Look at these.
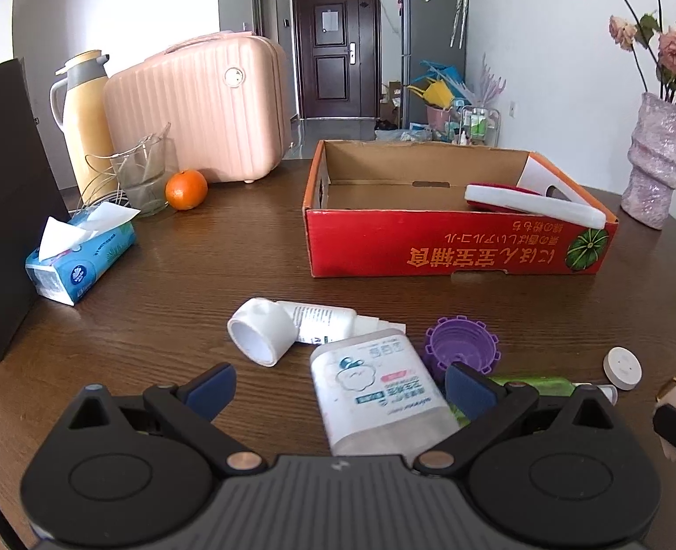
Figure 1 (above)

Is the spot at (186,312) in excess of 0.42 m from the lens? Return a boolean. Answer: False
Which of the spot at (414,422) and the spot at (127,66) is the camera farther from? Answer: spot at (127,66)
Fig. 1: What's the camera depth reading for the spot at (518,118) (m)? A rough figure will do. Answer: 1.4
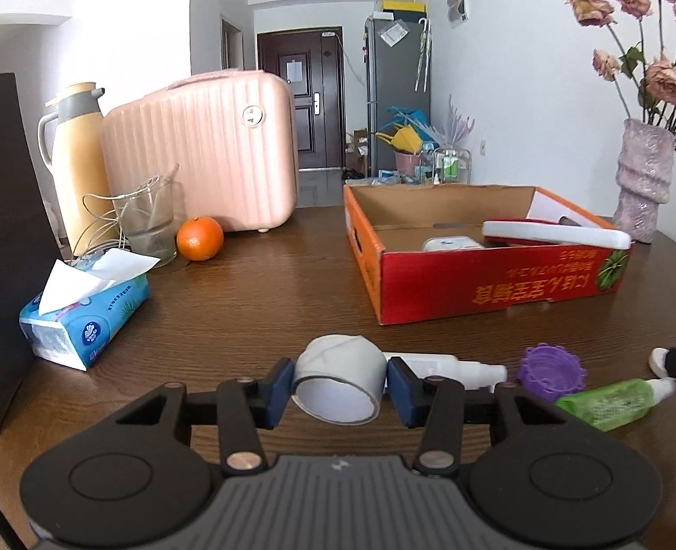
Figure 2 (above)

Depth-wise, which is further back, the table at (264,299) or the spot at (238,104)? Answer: spot at (238,104)
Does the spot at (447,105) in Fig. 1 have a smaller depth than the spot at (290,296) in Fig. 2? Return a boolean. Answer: False
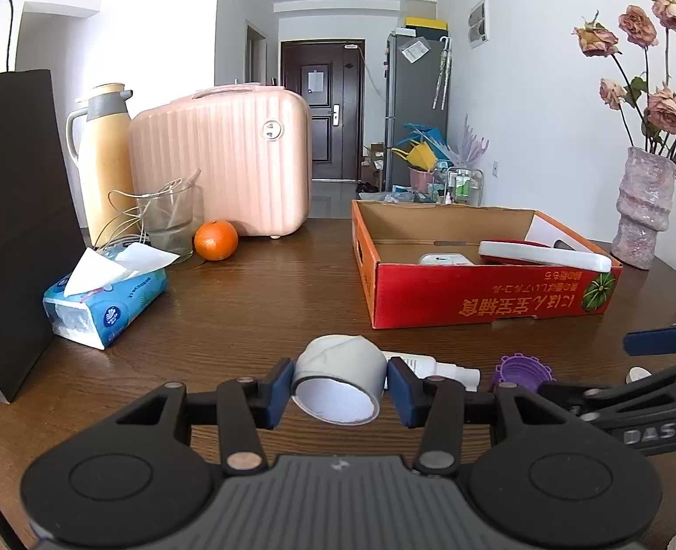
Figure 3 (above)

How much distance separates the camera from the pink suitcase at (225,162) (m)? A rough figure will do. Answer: 0.5
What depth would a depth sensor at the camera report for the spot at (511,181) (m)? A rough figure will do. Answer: 1.5
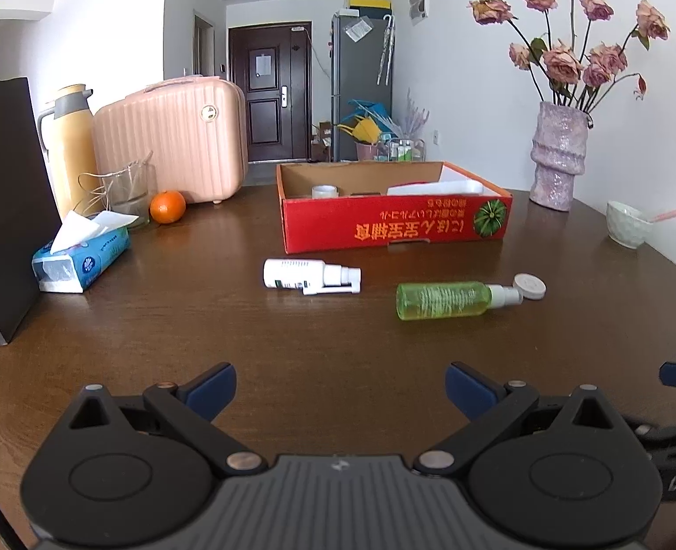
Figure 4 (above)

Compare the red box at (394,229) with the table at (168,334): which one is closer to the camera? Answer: table
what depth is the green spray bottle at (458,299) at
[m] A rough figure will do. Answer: 0.3
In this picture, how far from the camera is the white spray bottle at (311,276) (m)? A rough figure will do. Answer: 0.3
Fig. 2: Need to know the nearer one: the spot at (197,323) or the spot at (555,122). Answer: spot at (197,323)
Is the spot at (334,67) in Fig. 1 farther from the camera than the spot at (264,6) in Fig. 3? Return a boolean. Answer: True
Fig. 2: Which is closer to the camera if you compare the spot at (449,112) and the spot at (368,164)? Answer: spot at (449,112)
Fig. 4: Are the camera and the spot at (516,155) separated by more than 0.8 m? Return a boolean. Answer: True
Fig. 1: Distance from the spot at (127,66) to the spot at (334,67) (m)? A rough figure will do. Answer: 2.8
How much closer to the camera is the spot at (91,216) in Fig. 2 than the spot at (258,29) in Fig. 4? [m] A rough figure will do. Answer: 3.2
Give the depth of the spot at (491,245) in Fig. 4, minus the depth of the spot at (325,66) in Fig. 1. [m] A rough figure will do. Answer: -3.5
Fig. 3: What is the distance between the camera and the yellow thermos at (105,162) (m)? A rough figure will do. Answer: 0.5
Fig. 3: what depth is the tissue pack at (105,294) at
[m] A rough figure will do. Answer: 0.3
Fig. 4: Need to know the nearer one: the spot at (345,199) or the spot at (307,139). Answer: spot at (345,199)
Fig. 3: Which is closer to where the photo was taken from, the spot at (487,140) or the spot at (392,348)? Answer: spot at (392,348)
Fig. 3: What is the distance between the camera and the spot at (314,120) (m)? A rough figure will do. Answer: 4.4
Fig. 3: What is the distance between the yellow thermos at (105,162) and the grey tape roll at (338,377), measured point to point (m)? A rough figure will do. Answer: 0.6
